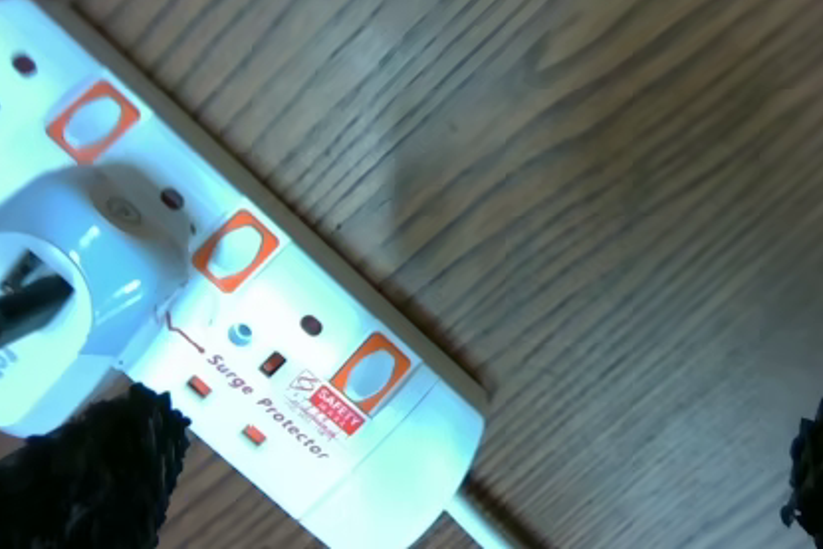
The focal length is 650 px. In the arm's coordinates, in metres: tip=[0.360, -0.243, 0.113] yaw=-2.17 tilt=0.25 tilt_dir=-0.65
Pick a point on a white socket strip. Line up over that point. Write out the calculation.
White socket strip: at (322, 393)
Where the gripper would land: (496, 235)
Gap right in the image: about -0.052 m
Gap up in the image: about -0.043 m
Image right, in the arm's axes = (cos(yaw), sin(yaw)) = (cos(-2.17), sin(-2.17)) = (-0.564, -0.826)
Image up, in the arm's axes = (-sin(yaw), cos(yaw)) = (0.826, -0.564)
Move = gap right * image right + gap up * image up = -0.052 * (-0.564, -0.826) + (-0.043) * (0.826, -0.564) = (-0.006, 0.067) m
Goal = tip + move = (0.360, -0.243) + (-0.006, 0.067) = (0.354, -0.176) m
Length of the move = sqrt((-0.006)^2 + 0.067^2) = 0.067 m
Already lined up (within 0.02 m)? 0.067 >= 0.02, so no
